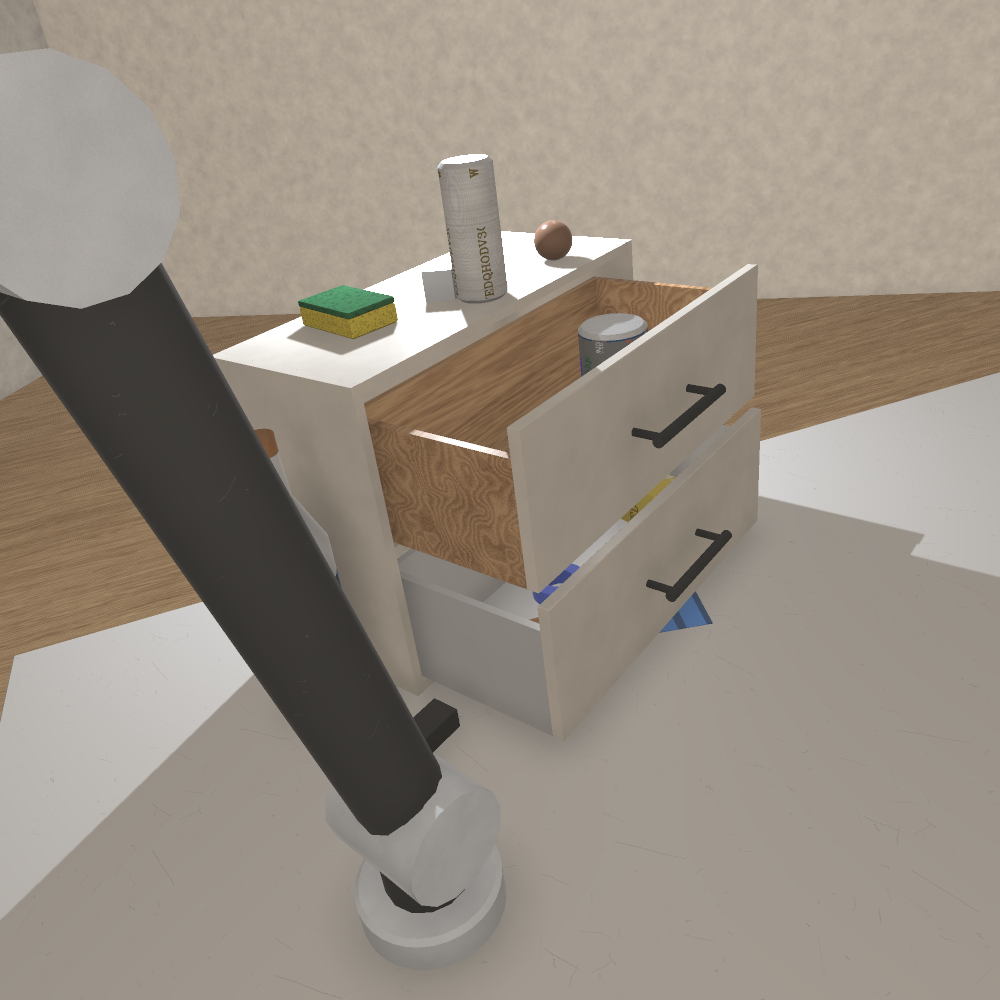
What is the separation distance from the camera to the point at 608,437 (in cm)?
75.9

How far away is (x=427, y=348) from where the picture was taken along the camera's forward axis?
0.791m

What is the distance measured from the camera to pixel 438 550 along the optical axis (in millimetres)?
788

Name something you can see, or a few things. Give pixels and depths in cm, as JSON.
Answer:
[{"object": "ball", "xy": [553, 240], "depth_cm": 95.8}, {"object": "block", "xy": [438, 282], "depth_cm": 89.6}]

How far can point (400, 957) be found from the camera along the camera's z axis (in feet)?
2.095

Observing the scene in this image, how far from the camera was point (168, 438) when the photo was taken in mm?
388

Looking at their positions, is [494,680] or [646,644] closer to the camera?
[494,680]

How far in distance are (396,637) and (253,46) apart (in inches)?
153.26

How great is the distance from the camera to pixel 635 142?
374.7 centimetres

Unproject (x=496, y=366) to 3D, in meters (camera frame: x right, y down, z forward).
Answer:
(-0.004, -0.142, 0.934)

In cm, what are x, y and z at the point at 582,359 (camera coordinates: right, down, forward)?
(8.9, -15.1, 94.6)

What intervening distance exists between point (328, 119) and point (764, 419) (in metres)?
2.478

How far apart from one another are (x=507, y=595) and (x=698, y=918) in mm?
428

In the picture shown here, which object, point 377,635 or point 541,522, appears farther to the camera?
point 377,635

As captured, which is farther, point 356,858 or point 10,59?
point 356,858

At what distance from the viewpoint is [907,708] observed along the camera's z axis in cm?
80.7

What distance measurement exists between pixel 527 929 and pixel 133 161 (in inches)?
22.89

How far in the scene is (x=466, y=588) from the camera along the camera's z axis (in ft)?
3.177
